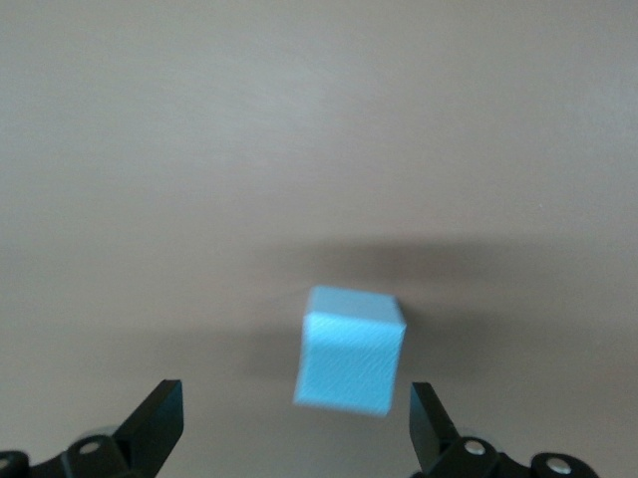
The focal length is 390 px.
Find a blue block. Give the pixel, then the depth in centimetres.
=> (349,349), 23 cm
